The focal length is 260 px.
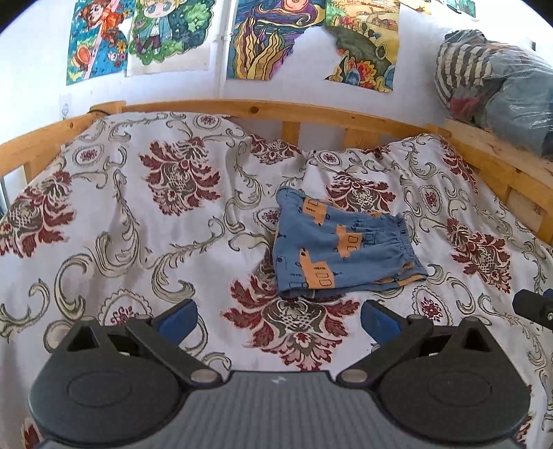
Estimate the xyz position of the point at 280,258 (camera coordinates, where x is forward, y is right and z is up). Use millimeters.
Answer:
(345, 0, -26)

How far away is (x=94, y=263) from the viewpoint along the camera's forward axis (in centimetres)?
23.1

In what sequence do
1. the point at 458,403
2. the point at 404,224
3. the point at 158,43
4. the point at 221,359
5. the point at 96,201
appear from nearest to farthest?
the point at 458,403 < the point at 221,359 < the point at 96,201 < the point at 404,224 < the point at 158,43

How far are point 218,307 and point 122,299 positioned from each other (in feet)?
0.381

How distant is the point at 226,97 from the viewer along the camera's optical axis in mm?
651

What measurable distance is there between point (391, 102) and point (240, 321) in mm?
815

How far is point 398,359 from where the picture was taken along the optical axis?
6.4 centimetres

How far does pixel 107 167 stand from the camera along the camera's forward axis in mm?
336

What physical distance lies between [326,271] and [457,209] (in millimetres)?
371

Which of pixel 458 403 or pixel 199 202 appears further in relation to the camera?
pixel 199 202

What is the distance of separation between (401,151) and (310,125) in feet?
0.879

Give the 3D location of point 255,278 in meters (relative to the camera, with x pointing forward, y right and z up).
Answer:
(0.334, -0.032, -0.052)

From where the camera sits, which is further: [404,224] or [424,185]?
[424,185]

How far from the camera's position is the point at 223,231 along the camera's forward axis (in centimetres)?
39.9

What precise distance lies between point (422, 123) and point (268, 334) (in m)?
0.882

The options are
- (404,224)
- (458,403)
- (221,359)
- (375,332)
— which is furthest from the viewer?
(404,224)

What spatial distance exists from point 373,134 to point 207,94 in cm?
51.0

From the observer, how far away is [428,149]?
58.7 cm

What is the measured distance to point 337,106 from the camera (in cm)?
70.6

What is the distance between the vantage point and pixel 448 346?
64 mm

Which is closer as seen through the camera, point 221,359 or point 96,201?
point 221,359

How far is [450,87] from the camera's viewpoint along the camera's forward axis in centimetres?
56.6

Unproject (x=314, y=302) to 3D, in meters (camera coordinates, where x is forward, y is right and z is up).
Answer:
(0.312, 0.043, -0.079)
